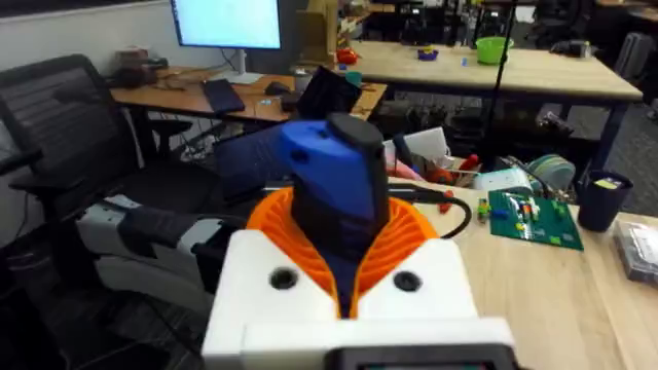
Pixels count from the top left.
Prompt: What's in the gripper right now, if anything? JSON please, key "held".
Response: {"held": "a blue and black object"}

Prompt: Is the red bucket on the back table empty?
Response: The bucket-like container on the back table is green, not red.

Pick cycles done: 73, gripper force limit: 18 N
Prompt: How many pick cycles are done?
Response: 73 cycles

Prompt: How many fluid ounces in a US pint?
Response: 16 fluid ounces

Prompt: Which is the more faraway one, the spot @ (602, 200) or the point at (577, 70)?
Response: point at (577, 70)

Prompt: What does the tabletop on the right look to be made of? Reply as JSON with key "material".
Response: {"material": "light wood or wood laminate"}

